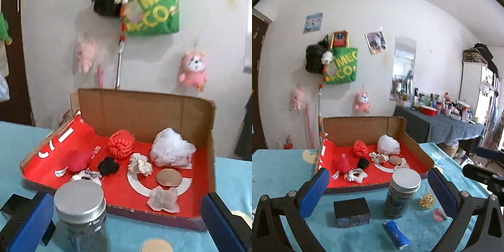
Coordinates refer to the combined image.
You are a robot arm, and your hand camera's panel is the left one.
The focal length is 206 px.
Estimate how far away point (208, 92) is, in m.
1.266
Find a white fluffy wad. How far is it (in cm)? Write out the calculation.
Position in the image: (171, 147)
Endpoints: (152, 143), (192, 155)
Size in the image = √((192 - 152)² + (155 - 143)²) = 42 px
True size ≈ 9.3 cm
Depth = focal length · true size / size in the image = 206 · 9.3 / 42 = 45.6 cm
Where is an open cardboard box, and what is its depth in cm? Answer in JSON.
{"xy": [144, 112], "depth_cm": 51.2}
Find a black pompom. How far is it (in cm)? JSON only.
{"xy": [108, 166], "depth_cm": 41.8}
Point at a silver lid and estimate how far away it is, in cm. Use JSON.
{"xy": [80, 198], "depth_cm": 21.2}
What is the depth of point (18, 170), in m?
0.449
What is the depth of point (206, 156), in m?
0.445
